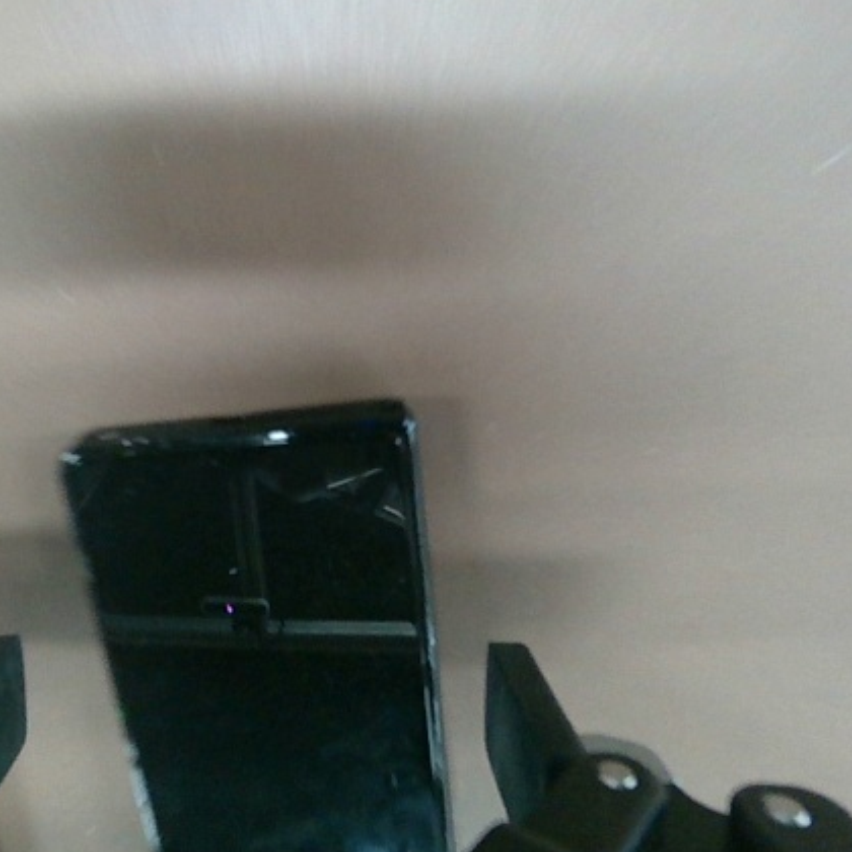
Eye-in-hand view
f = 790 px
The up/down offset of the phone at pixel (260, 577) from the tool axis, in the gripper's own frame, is 0.7 inches up.
